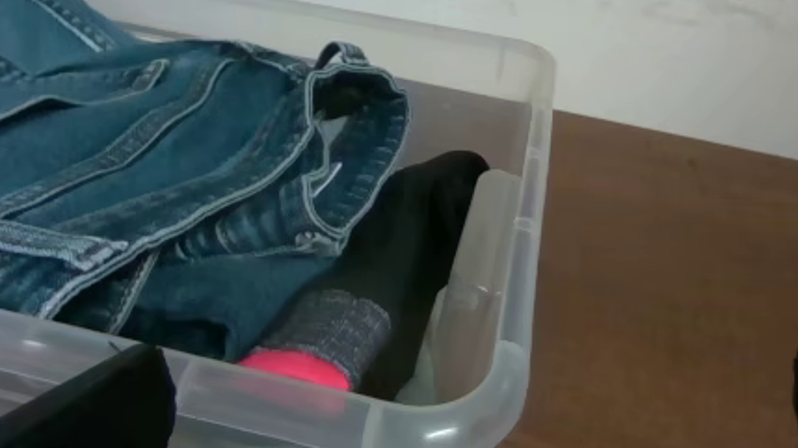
the jeans at (108, 158) fingertip range: 221 millimeters
